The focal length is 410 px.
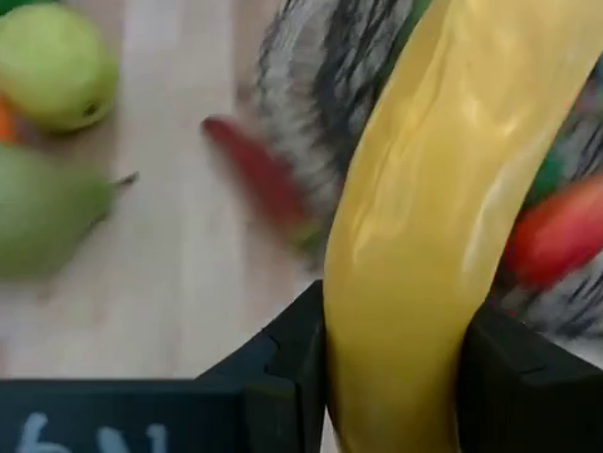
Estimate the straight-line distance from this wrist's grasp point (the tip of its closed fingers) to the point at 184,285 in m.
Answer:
0.215

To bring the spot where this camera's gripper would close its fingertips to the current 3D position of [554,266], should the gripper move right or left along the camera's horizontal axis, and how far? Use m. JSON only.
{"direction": "right", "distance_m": 0.165}

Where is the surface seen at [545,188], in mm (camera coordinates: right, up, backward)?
(195, 31, -308)

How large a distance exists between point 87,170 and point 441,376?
11.89 inches

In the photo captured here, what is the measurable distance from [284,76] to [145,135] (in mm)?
132

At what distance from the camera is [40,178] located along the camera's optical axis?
236mm

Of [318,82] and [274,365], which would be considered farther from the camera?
[318,82]

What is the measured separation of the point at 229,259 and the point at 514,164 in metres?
0.253

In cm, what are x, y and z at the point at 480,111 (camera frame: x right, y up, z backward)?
(3.5, 2.3, -7.8)

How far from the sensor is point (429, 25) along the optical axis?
0.084 meters

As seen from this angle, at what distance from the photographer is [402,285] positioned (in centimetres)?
7.9

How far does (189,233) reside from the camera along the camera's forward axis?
0.312m

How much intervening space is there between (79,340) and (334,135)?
0.245 m

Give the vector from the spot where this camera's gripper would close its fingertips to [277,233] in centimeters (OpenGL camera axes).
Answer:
(-3.8, 1.3, -21.7)

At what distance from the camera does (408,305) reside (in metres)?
0.079

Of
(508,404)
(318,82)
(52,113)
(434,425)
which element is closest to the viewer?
(508,404)

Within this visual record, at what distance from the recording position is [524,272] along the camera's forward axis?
11.37 inches

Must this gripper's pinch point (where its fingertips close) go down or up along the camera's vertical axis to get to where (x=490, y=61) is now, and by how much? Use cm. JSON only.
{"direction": "up", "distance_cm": 5.2}

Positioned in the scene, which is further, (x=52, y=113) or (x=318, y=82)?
(x=318, y=82)

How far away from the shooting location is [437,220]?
0.077 metres

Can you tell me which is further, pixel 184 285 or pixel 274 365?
pixel 184 285

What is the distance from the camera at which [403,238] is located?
0.078 m

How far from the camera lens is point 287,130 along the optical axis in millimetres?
348

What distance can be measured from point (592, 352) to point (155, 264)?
1.158ft

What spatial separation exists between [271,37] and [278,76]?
46 millimetres

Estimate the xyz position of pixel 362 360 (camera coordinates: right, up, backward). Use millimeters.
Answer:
(12, -27, -82)

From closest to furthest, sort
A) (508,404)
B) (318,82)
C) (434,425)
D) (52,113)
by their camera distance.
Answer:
(508,404), (434,425), (52,113), (318,82)
